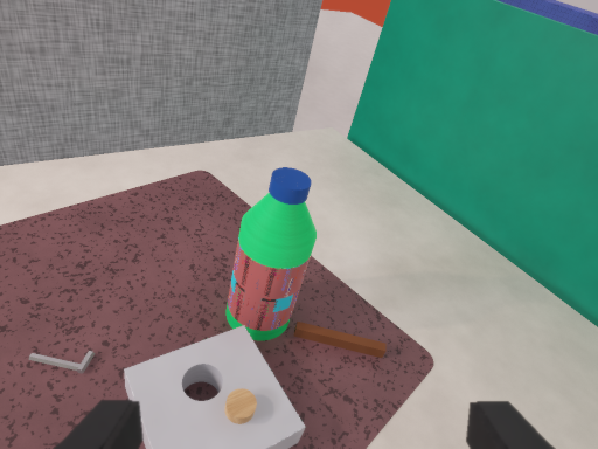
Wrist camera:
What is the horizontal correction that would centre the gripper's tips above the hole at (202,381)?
11.6 centimeters.
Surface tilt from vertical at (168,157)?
90°.
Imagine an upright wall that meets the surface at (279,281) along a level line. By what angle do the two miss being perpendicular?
90°.
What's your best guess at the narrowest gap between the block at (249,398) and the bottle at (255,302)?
0.7 centimeters.
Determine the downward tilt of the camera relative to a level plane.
37°.
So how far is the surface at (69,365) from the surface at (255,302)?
14.7 centimeters.
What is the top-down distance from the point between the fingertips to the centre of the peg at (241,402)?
9.4 centimeters.
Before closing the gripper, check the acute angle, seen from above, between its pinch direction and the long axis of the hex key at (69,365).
6°.
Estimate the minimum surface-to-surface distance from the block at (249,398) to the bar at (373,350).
4.9 centimeters.
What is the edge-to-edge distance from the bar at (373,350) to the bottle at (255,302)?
0.7 centimeters.
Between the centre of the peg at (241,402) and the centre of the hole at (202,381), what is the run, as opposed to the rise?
3.4 centimeters.
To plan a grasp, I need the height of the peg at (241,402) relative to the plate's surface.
0.9 centimeters.
